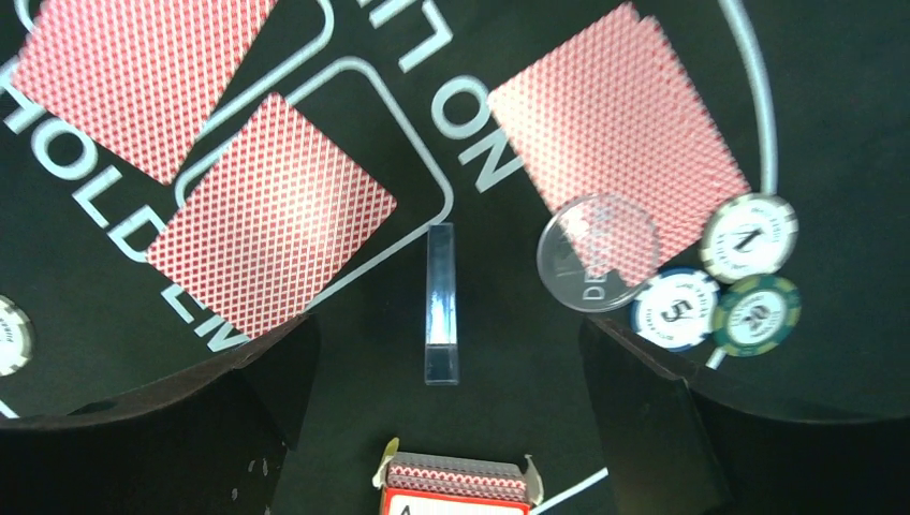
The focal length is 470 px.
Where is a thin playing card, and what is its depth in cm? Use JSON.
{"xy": [285, 208], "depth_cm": 18.5}
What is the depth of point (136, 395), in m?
0.085
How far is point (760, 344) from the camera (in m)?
0.210
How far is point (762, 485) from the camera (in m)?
0.061
